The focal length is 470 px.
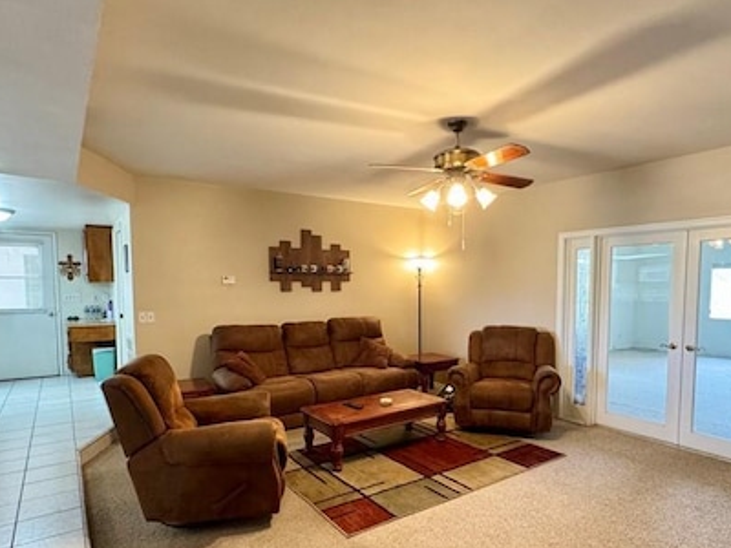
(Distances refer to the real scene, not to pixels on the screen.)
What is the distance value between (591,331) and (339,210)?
3357 millimetres

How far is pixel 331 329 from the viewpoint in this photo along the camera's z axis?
227 inches

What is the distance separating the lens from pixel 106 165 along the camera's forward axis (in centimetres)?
447

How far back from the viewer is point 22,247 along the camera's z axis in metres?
7.17

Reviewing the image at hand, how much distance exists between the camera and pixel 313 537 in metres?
2.65

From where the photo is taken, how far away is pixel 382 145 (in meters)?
3.84

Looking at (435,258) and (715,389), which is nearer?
(715,389)

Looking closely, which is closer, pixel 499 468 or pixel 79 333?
pixel 499 468

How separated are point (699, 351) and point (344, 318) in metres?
3.78

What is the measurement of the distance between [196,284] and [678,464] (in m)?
4.95

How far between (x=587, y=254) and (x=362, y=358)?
2.82m

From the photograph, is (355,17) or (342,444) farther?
(342,444)

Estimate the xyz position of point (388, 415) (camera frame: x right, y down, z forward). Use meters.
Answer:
(0.21, 1.20, 3.84)

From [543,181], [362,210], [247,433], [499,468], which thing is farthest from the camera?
[362,210]

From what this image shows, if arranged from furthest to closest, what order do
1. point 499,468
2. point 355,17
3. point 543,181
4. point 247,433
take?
point 543,181, point 499,468, point 247,433, point 355,17

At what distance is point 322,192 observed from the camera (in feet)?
19.1

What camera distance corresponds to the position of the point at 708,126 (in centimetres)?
325

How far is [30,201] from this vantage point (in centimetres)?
523

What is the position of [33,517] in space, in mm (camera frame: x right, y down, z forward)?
(-1885, 1417, 2744)

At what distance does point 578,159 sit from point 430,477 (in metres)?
3.01

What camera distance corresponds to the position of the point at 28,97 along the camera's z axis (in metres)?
2.36

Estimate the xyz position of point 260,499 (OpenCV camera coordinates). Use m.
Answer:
(-0.62, 1.37, 2.78)

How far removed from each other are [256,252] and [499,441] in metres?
3.41
